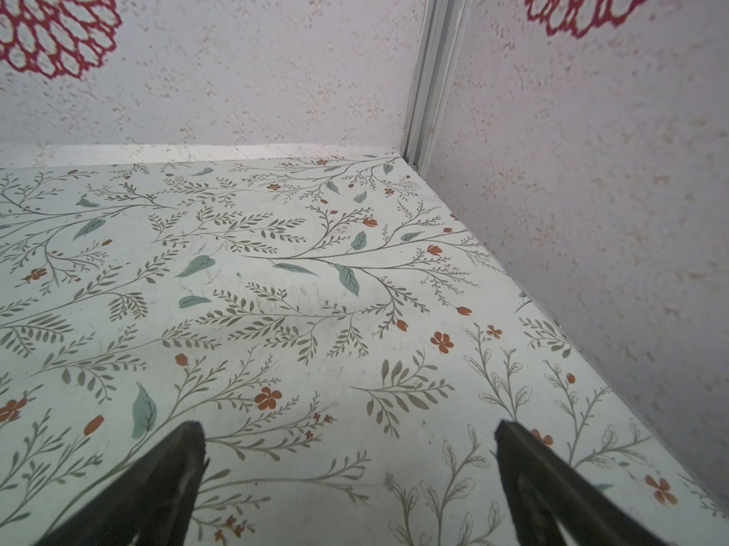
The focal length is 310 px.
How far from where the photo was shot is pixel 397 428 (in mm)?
181

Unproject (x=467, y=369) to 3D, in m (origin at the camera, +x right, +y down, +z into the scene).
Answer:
(0.070, 0.062, 0.216)

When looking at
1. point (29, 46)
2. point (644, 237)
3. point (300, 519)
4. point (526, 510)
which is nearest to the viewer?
point (526, 510)

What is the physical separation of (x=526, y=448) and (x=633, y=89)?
0.919 feet

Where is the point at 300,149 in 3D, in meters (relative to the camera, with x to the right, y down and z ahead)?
(-0.100, -0.179, 0.460)

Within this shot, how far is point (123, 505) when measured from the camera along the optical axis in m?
0.062

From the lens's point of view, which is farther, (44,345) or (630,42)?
(630,42)

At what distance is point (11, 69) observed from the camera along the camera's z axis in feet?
1.015

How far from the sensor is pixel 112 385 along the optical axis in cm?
17.5

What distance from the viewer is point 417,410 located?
7.51 inches

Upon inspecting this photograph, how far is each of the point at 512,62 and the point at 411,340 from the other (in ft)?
0.989

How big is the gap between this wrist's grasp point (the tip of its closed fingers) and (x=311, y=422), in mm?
91

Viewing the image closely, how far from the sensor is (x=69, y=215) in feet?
0.917

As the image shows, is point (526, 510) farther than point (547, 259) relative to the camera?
No

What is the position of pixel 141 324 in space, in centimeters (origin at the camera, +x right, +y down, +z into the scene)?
(-15.5, 3.3, 20.6)

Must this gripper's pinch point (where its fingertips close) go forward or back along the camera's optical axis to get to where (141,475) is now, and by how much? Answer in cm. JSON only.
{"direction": "back", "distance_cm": 2.6}

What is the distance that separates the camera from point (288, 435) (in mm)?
169

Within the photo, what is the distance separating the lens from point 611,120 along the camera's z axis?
0.250 meters

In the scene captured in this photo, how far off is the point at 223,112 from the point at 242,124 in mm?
27

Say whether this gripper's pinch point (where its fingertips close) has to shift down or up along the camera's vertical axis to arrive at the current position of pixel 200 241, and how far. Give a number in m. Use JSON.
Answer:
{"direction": "up", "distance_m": 0.076}

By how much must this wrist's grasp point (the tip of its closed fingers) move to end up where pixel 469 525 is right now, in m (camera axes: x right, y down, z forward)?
(0.056, 0.067, 0.058)

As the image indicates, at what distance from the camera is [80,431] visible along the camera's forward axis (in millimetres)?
157

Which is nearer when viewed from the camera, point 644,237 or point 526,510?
point 526,510

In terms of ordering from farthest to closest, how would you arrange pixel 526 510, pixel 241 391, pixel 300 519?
pixel 241 391
pixel 300 519
pixel 526 510

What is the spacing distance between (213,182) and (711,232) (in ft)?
1.427

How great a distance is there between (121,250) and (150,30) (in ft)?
0.829

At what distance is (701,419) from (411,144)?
0.425 metres
